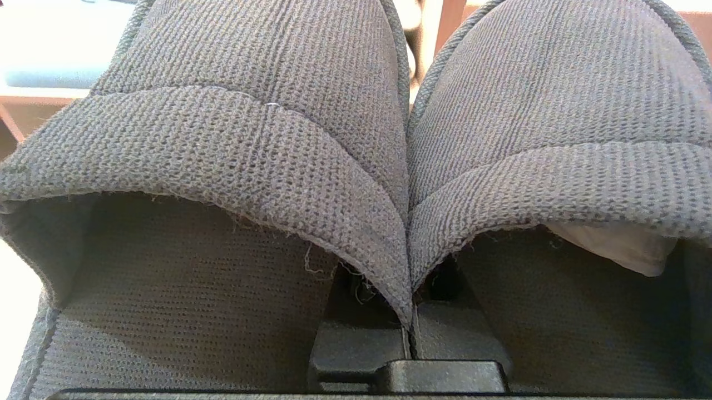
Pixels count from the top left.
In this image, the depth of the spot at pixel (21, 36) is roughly 23.9in.
